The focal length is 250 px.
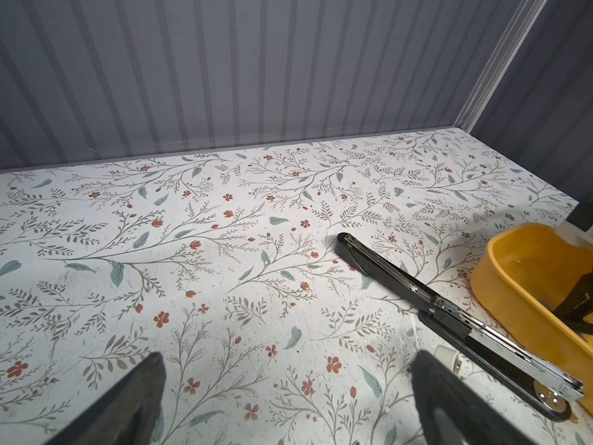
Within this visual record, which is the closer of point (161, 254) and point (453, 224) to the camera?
point (161, 254)

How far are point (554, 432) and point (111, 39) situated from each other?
28.99 inches

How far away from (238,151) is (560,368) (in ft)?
1.852

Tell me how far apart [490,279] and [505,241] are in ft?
0.263

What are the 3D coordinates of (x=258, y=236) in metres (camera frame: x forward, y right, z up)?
(0.381, -0.059, -0.020)

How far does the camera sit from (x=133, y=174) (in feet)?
1.447

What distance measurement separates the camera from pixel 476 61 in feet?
2.243

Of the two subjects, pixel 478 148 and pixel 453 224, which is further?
pixel 478 148

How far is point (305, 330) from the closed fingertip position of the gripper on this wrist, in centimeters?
20.9

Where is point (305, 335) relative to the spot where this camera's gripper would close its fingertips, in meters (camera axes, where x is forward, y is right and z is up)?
(0.194, 0.014, -0.071)

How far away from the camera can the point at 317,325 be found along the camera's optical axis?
298mm

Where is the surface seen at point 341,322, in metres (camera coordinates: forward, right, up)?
(0.305, 0.054, -0.113)

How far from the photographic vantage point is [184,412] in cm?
22.6

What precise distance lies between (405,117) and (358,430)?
2.336 feet

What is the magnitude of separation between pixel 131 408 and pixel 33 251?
38.3 centimetres

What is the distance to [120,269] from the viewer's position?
0.314 metres

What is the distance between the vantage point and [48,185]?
0.398 meters

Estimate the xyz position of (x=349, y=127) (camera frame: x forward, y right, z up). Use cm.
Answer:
(67.3, 14.1, 23.8)

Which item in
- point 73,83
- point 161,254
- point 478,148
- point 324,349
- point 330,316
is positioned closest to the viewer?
point 324,349

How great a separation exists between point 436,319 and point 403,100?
56.7 cm

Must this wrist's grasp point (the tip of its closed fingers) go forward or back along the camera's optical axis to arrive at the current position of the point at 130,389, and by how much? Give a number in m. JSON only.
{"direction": "back", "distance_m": 0.022}

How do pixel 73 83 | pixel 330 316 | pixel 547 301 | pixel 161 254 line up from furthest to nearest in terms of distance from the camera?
pixel 73 83 → pixel 547 301 → pixel 161 254 → pixel 330 316

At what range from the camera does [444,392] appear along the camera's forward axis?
3.03 inches

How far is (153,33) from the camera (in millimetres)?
405

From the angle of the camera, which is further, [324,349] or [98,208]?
[98,208]

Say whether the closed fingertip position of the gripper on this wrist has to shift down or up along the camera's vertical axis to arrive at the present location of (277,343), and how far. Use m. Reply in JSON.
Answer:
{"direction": "down", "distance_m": 0.075}

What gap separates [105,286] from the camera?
0.296 m
